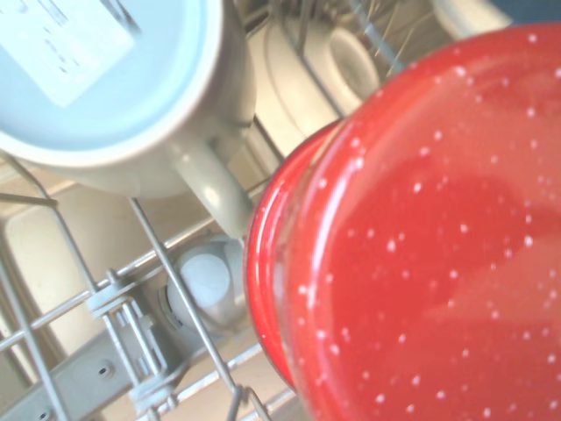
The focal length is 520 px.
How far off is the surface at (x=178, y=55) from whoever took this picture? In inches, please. 5.1 in
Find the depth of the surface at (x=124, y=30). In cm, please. 13.1 cm
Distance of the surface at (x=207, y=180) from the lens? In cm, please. 15.8 cm
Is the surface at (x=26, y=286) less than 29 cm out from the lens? no
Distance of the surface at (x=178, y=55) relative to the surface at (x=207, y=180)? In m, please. 0.040 m
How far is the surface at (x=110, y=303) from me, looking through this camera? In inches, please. 8.5 in
